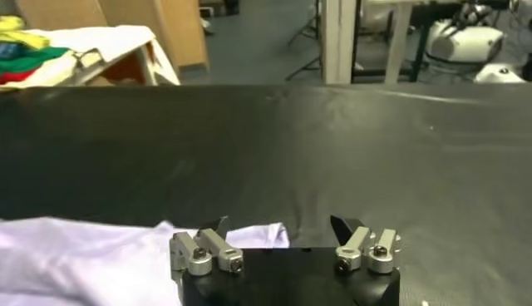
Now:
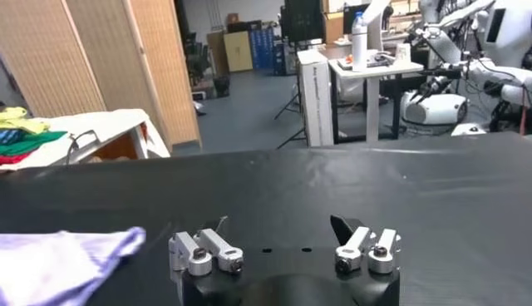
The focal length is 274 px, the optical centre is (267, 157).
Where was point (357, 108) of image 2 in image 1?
[379, 38]
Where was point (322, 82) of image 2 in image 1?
[346, 6]
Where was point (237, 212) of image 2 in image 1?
[252, 152]
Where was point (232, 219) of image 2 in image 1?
[247, 159]
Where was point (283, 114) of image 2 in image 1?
[298, 39]
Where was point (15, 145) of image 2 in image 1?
[16, 60]
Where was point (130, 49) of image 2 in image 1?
out of view
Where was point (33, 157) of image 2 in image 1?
[38, 76]
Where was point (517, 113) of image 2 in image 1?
out of view
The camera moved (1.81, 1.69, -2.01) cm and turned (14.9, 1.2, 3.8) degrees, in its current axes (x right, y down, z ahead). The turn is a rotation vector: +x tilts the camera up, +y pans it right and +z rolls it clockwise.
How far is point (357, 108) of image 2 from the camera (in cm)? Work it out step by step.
Same point in image 1: (379, 38)
Lens distortion: small
Corrected for the turn = (379, 38) rotated by (-14.9, -1.2, -3.8) degrees = (359, 110)
Shift in x = 359 − 357 = 2 px, too small to triangulate
Depth by eye ≈ 337.8 cm
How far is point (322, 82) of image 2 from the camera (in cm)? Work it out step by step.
Same point in image 1: (346, 6)
Lens distortion: small
Corrected for the turn = (346, 6) rotated by (-14.9, -1.2, -3.8) degrees = (325, 85)
Shift in x = 325 − 322 = 3 px, too small to triangulate
Depth by eye ≈ 121.1 cm
